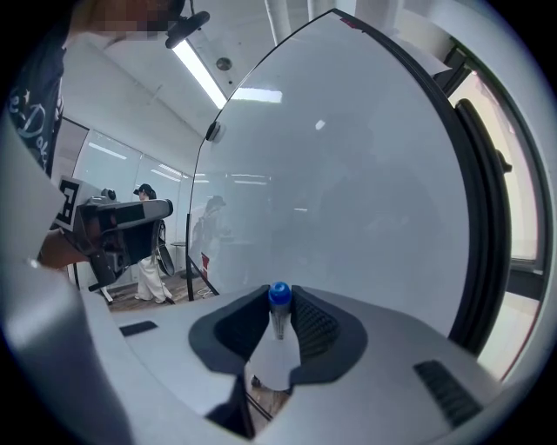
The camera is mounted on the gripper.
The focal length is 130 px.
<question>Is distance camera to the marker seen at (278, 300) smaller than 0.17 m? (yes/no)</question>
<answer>Yes</answer>
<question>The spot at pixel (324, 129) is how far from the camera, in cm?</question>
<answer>Around 15 cm</answer>
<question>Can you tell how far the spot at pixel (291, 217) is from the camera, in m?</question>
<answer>Around 0.18 m</answer>
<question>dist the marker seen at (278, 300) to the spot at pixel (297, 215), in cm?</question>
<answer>Around 11 cm</answer>
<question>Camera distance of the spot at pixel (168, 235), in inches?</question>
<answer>Around 96 in</answer>
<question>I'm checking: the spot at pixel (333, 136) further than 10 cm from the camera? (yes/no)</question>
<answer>Yes</answer>
